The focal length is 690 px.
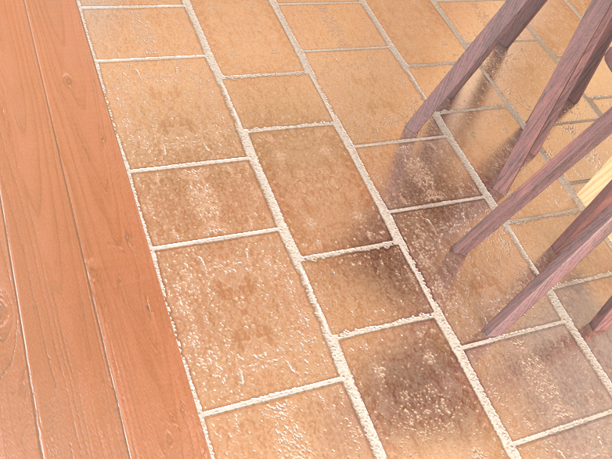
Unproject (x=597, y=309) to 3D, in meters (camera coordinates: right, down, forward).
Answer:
(0.97, 0.26, 2.38)

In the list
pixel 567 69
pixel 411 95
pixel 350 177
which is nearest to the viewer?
pixel 567 69

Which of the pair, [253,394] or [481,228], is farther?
[481,228]

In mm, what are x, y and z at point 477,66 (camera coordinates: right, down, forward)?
(656, -623, 2671)

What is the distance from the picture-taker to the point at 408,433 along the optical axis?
191 cm

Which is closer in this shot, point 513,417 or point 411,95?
point 513,417

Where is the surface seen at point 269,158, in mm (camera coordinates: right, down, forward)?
(-125, -245, 2371)

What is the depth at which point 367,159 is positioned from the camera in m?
2.50

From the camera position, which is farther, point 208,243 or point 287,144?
point 287,144

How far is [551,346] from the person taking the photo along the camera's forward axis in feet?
7.30

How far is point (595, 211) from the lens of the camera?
225 cm

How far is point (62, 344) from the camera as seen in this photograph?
5.84ft

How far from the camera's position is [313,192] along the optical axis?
2333 mm

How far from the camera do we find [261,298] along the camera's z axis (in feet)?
6.66

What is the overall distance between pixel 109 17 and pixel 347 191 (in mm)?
1132

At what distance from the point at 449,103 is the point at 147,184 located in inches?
51.9

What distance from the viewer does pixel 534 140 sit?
2.40 m

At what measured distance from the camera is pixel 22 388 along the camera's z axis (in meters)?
1.69

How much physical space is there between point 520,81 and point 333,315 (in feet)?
5.19

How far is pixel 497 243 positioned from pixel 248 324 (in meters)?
0.97

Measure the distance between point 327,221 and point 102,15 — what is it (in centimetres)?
119

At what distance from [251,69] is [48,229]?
1038 millimetres

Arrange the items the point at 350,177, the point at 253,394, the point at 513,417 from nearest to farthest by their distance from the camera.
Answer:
the point at 253,394, the point at 513,417, the point at 350,177
